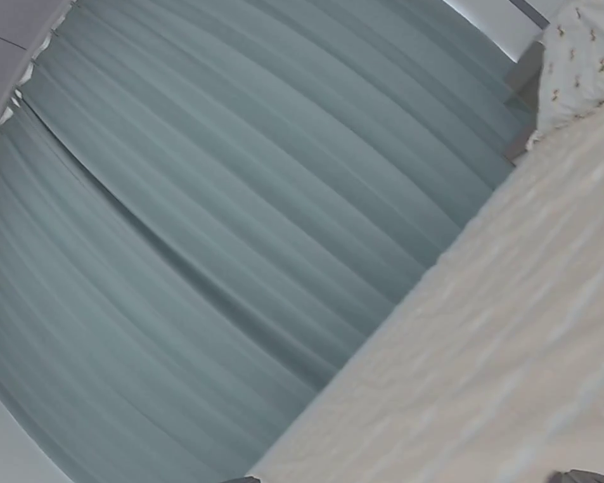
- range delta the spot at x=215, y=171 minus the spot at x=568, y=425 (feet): 4.3
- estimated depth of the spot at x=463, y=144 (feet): 4.1
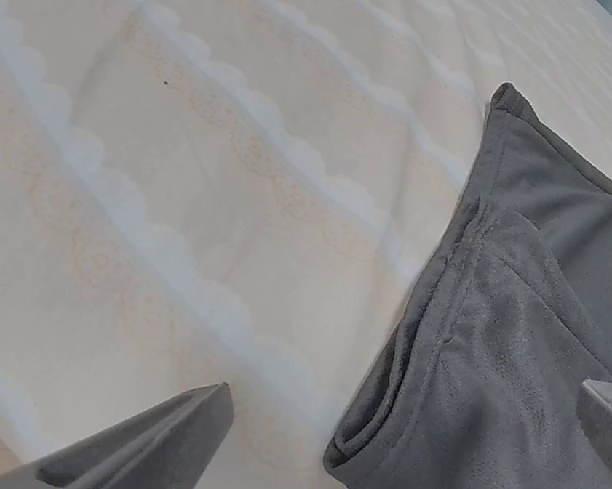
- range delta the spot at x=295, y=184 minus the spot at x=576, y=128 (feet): -0.4
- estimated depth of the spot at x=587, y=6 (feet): 2.1
